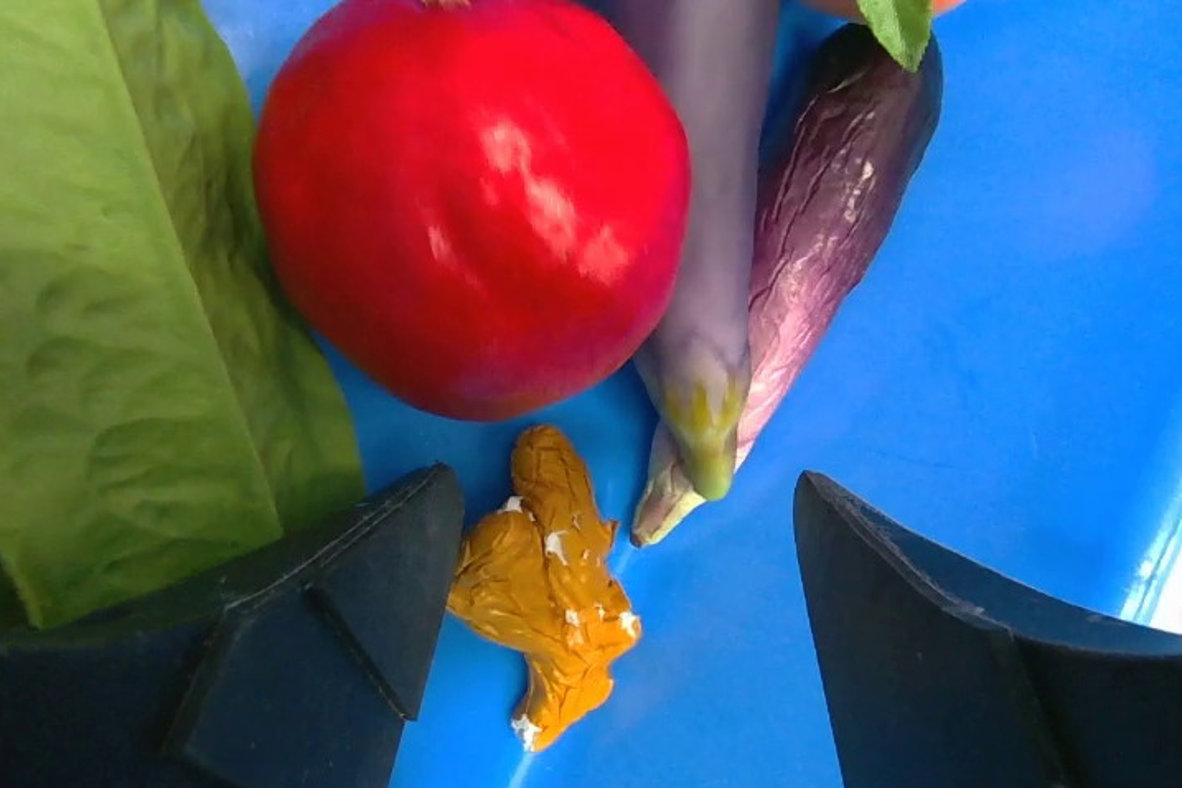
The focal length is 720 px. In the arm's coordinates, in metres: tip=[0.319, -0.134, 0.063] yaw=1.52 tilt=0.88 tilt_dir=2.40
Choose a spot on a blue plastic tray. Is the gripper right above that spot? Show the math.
Blue plastic tray: pixel (1017, 394)
Where the gripper would land: (524, 434)
Offset right in the image ≈ 0.094 m
Offset up in the image ≈ 0.012 m
Image right, in the arm's axes = (cos(yaw), sin(yaw)) = (cos(1.52), sin(1.52)) = (0.051, 0.999)
Image up, in the arm's axes = (-sin(yaw), cos(yaw)) = (-0.999, 0.051)
Move = offset right × image right + offset up × image up = 0.094 × (0.051, 0.999) + 0.012 × (-0.999, 0.051) = (-0.007, 0.095) m
New position = tip + move = (0.319, -0.134) + (-0.007, 0.095) = (0.312, -0.039) m
Length of the move = √((-0.007)² + 0.095²) = 0.095 m
Lined up (within 0.02 m)? 0.095 ≥ 0.02, so no
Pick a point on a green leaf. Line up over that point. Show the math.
Green leaf: pixel (149, 436)
Where the gripper would land: (524, 434)
Offset right in the image ≈ -0.079 m
Offset up in the image ≈ 0.026 m
Image right, in the arm's axes = (cos(yaw), sin(yaw)) = (cos(1.52), sin(1.52)) = (0.051, 0.999)
Image up, in the arm's axes = (-sin(yaw), cos(yaw)) = (-0.999, 0.051)
Move = offset right × image right + offset up × image up = -0.079 × (0.051, 0.999) + 0.026 × (-0.999, 0.051) = (-0.030, -0.078) m
New position = tip + move = (0.319, -0.134) + (-0.030, -0.078) = (0.289, -0.212) m
Length of the move = √((-0.030)² + (-0.078)²) = 0.084 m
Lined up to begin with (within 0.02 m)? 0.084 ≥ 0.02, so no
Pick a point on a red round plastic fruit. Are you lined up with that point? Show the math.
Red round plastic fruit: pixel (473, 152)
Where the gripper would land: (524, 434)
Offset right in the image ≈ -0.037 m
Offset up in the image ≈ 0.062 m
Image right, in the arm's axes = (cos(yaw), sin(yaw)) = (cos(1.52), sin(1.52)) = (0.051, 0.999)
Image up, in the arm's axes = (-sin(yaw), cos(yaw)) = (-0.999, 0.051)
Move = offset right × image right + offset up × image up = -0.037 × (0.051, 0.999) + 0.062 × (-0.999, 0.051) = (-0.064, -0.034) m
New position = tip + move = (0.319, -0.134) + (-0.064, -0.034) = (0.255, -0.168) m
Length of the move = √((-0.064)² + (-0.034)²) = 0.072 m
Lined up (within 0.02 m)? 0.072 ≥ 0.02, so no
